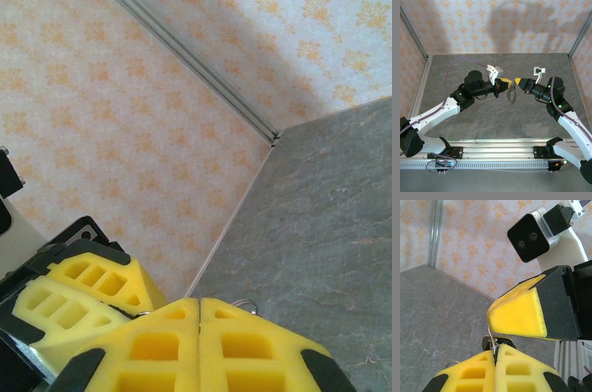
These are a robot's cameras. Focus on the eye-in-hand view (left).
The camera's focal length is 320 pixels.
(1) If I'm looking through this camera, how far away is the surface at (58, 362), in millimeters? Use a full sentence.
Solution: The camera is separated from the surface at (58, 362) by 109 mm.
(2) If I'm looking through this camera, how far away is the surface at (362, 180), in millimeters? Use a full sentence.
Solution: The camera is separated from the surface at (362, 180) by 531 mm.
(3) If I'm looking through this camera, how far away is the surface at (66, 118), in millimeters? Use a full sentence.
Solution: The camera is separated from the surface at (66, 118) by 734 mm.
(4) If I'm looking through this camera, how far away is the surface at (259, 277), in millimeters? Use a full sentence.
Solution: The camera is separated from the surface at (259, 277) by 595 mm.
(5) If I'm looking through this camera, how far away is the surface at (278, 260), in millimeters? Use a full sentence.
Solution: The camera is separated from the surface at (278, 260) by 580 mm.
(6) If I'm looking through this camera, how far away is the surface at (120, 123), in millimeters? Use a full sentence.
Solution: The camera is separated from the surface at (120, 123) by 785 mm.
